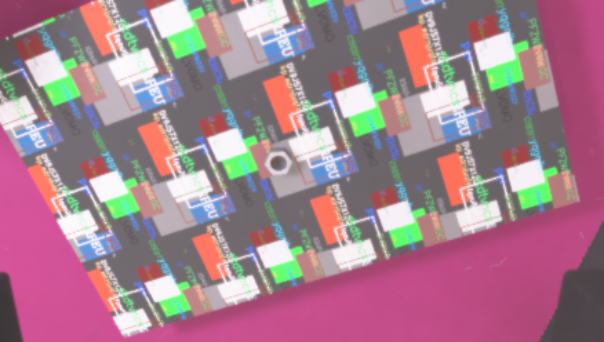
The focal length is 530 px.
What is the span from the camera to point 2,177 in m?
0.243

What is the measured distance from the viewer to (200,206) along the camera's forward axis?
8.82 inches

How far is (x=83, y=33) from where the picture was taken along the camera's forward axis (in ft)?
0.634

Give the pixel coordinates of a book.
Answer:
(312,66)

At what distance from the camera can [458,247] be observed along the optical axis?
263mm

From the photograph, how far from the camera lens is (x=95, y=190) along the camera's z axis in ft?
0.723

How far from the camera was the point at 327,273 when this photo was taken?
239 mm

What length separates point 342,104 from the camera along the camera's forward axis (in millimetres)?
207

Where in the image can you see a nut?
[279, 168]

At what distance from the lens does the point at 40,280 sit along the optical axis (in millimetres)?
267
